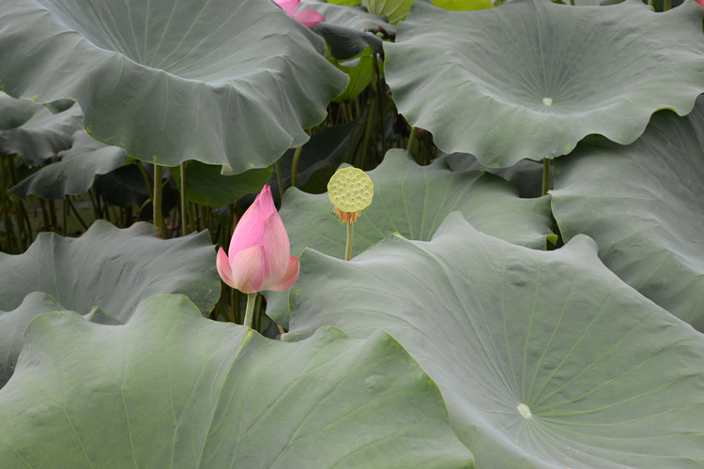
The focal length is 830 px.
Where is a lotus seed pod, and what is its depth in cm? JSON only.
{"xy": [350, 190], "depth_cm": 105.7}
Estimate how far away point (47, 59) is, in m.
1.200
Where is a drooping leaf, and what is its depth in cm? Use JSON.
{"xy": [410, 211], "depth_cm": 142.4}
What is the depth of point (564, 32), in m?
1.570
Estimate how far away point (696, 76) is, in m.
1.383
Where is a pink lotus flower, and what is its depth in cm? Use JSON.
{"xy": [259, 250], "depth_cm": 95.0}
